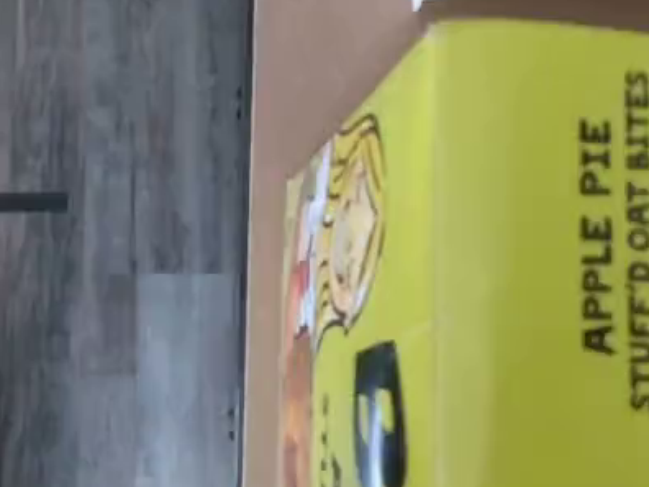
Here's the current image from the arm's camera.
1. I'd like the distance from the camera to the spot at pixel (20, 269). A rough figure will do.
96 cm
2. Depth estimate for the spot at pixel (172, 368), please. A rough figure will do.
97 cm
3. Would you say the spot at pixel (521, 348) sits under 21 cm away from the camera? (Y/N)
Y
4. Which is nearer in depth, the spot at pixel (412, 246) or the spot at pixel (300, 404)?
The spot at pixel (412, 246)
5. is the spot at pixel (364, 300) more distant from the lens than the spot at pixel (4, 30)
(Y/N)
N
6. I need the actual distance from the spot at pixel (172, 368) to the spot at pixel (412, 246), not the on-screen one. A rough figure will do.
87 cm
